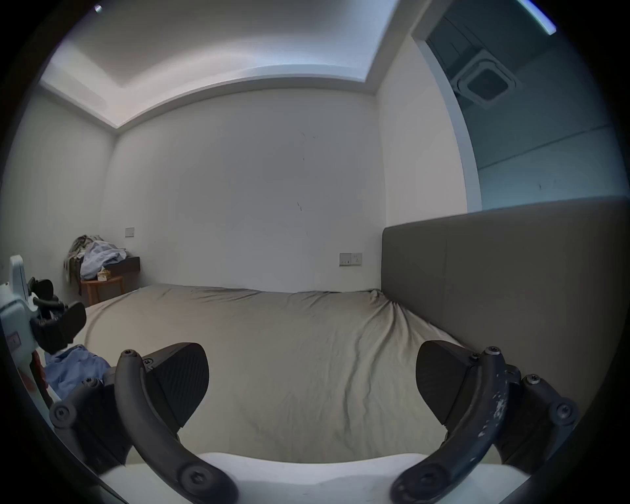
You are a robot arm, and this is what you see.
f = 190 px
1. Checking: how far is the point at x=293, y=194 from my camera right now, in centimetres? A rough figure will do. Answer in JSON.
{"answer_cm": 136}
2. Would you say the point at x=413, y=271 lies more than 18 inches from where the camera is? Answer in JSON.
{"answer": true}
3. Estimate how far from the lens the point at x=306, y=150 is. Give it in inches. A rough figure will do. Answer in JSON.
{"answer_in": 53}
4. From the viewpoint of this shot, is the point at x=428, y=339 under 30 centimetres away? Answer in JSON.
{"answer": false}
